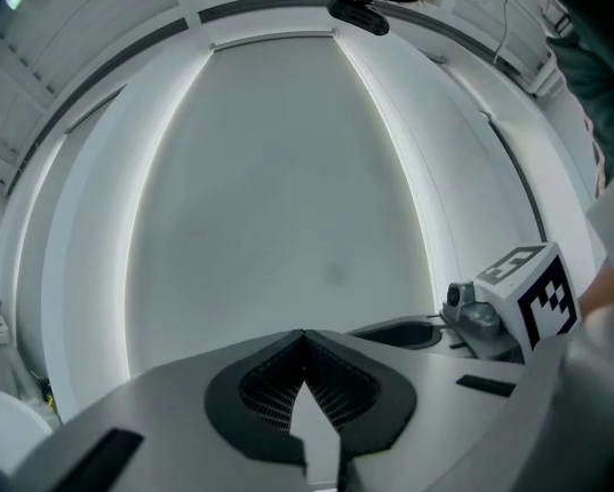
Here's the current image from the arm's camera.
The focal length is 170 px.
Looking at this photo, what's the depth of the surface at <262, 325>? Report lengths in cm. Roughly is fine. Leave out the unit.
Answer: 32
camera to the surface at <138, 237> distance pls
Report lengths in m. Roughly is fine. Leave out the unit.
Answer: 0.36
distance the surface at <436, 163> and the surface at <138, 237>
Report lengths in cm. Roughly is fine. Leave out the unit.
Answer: 75
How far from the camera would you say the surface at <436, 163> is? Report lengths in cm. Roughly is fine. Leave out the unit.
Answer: 30
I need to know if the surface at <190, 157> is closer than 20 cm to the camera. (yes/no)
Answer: no
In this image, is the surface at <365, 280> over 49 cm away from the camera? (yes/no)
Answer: no
